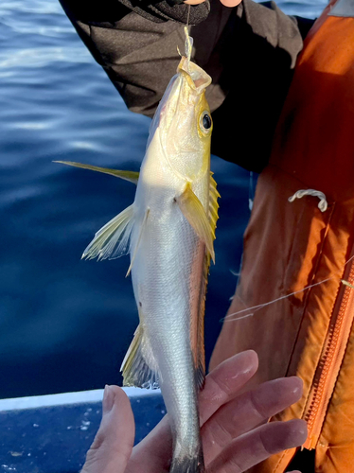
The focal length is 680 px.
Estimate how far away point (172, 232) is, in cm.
44.3
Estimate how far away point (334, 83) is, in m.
0.56
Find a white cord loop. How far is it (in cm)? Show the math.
Position in the image: (311, 193)
Edge pixels: (294, 193), (327, 202)
Size in the image = √((327 - 294)² + (202 - 193)²) = 34 px
Physical size ≈ 2.7 cm
Depth = focal length · physical size / size in the image = 680 · 2.7 / 34 = 54.0 cm
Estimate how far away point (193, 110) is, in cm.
44.4
